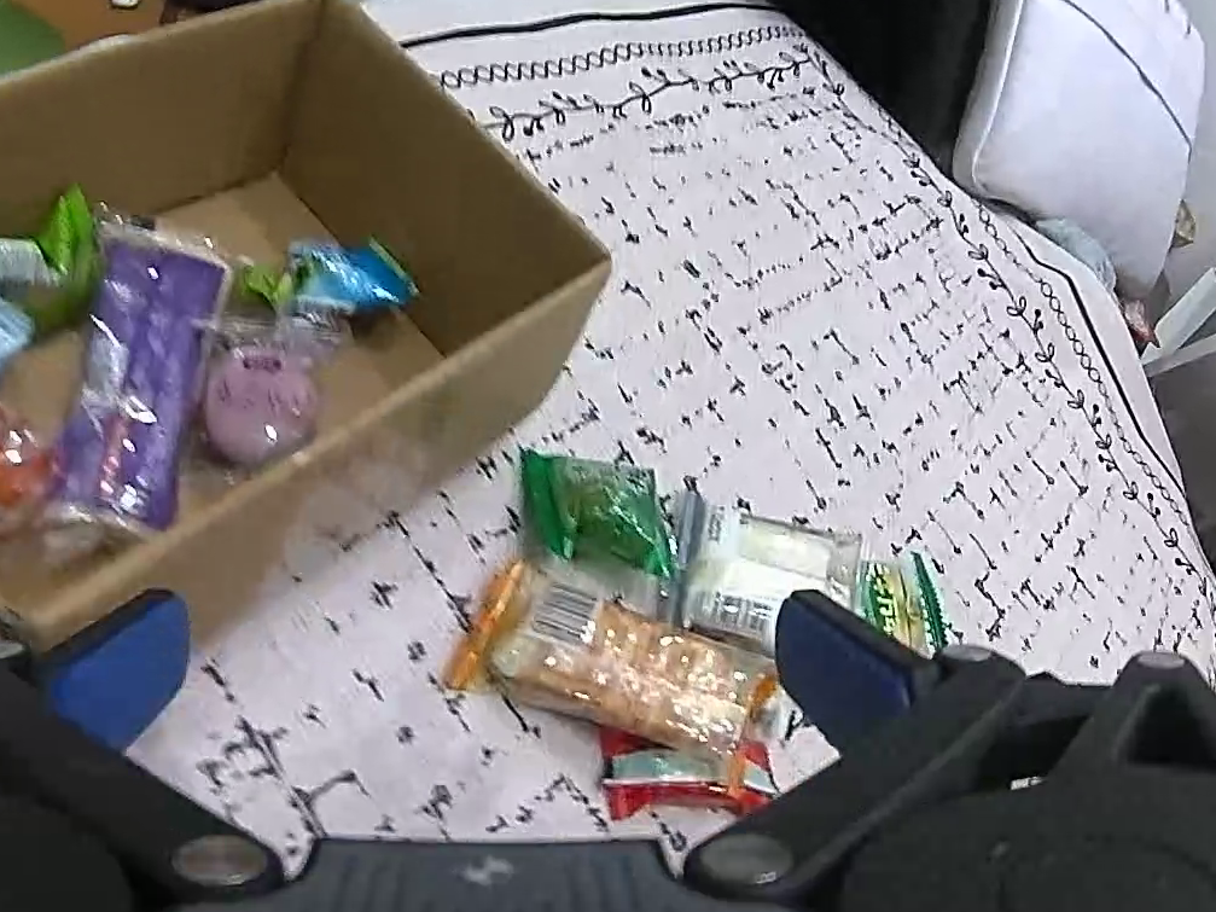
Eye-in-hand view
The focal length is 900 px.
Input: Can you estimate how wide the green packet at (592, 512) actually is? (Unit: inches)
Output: 1.4
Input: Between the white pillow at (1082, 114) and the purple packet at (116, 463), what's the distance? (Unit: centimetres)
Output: 67.6
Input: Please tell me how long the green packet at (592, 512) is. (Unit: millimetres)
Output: 51
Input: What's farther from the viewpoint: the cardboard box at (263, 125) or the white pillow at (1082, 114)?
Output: white pillow
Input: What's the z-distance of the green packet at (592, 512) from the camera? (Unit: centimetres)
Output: 30.6
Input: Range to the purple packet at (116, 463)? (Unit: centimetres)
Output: 24.2
